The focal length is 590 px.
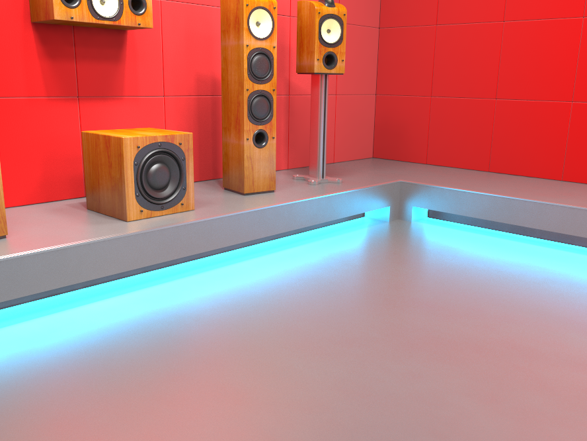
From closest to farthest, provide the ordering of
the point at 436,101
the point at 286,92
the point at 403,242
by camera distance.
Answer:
1. the point at 403,242
2. the point at 286,92
3. the point at 436,101

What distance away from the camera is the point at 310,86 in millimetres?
4101

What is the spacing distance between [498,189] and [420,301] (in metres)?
1.42

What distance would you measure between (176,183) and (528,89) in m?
2.49

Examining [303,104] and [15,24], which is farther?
[303,104]

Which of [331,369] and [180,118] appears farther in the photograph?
[180,118]

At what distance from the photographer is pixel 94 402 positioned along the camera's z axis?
5.16ft

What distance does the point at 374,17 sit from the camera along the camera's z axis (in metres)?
4.49

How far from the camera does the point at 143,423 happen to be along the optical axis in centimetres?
148

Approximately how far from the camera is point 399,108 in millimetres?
4545

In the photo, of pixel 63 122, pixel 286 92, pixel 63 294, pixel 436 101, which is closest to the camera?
pixel 63 294

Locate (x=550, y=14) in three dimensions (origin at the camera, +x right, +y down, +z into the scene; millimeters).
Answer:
(1613, -1285, 3690)

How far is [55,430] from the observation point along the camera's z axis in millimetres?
1447

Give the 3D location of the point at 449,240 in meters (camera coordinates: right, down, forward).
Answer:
(0.87, 0.11, 3.27)

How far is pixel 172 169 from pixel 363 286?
999 millimetres

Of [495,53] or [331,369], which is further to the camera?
[495,53]

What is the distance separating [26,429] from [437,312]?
1.46m

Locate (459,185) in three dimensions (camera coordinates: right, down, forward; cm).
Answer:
(101, -22, 358)

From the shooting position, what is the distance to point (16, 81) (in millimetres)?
2674

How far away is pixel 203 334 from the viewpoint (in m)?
2.01

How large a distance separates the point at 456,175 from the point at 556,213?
976 millimetres

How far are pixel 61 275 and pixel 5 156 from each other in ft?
2.87

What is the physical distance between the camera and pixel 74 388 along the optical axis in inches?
64.8
